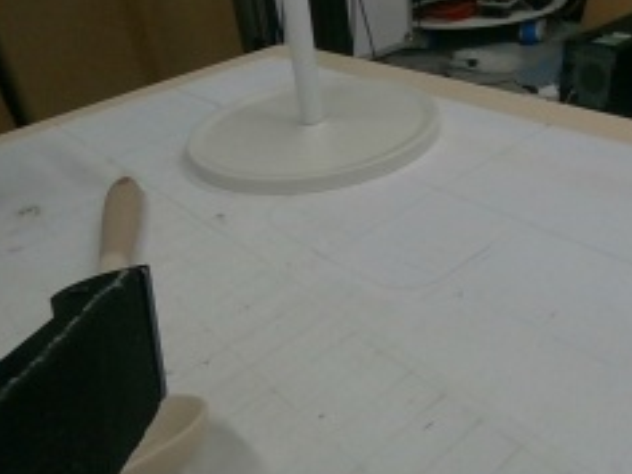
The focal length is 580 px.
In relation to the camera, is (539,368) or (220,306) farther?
(220,306)

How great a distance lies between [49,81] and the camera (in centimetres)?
183.6

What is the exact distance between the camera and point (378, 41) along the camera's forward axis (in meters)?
2.60

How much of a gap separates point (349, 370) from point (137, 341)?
183mm

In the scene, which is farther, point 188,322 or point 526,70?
point 526,70

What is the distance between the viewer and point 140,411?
8.5 cm

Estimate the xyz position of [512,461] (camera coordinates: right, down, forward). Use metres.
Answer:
(0.072, 0.083, 0.205)

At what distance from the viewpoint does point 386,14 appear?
2.58 meters

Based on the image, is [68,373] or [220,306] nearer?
[68,373]

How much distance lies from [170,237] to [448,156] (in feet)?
0.67

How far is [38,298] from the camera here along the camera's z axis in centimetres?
35.0

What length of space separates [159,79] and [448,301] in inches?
76.51

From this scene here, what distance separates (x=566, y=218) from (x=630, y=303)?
0.08m

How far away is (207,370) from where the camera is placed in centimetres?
27.5

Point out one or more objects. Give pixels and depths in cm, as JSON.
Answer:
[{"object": "spoon", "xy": [121, 223], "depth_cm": 38.5}]

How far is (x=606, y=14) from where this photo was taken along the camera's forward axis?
7.673ft

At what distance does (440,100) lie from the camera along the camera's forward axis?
517mm

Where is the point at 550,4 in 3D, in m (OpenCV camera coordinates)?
(1.148, -1.140, 2.789)
